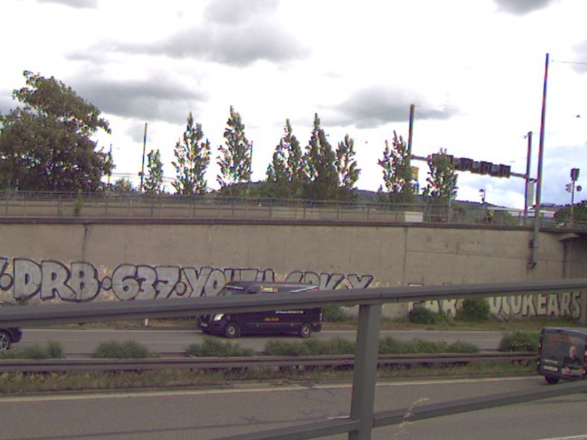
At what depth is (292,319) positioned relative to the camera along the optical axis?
37269 mm

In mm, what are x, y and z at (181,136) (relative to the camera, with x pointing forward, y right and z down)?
(60800, -8676, -6273)

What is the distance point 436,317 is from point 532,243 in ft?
44.9

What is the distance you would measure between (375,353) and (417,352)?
2097 millimetres

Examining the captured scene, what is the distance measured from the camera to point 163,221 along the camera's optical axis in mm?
38925

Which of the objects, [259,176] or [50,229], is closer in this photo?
[50,229]

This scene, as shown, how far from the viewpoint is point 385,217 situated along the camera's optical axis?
49.5 m

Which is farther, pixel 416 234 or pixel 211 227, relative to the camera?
pixel 416 234

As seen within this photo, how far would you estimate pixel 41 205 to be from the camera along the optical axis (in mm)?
41157

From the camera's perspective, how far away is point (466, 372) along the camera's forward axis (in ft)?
93.7

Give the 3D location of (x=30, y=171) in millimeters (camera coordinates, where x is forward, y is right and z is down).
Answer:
(45076, -15507, -2748)

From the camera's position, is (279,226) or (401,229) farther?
(401,229)

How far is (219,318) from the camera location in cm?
3572

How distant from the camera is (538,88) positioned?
5906cm

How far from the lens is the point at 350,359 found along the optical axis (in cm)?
2703

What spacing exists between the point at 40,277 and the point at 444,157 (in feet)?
147

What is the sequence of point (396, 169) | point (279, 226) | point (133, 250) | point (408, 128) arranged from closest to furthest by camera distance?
point (133, 250), point (279, 226), point (396, 169), point (408, 128)

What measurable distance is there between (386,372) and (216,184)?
31.0m

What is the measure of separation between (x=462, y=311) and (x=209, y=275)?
2024cm

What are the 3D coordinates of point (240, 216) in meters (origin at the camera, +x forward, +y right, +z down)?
(42.10, -2.89, -0.17)

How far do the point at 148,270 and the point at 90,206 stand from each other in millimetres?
7096

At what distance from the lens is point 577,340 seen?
28262mm

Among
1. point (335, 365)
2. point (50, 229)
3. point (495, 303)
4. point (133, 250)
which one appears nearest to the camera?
point (335, 365)
